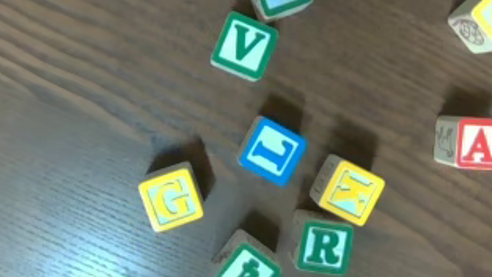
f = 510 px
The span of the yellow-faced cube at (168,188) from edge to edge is 3.1 cm.
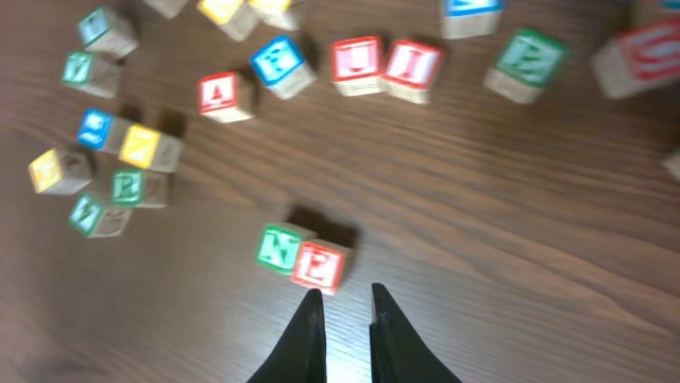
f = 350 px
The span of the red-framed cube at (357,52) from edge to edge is 3.5 cm.
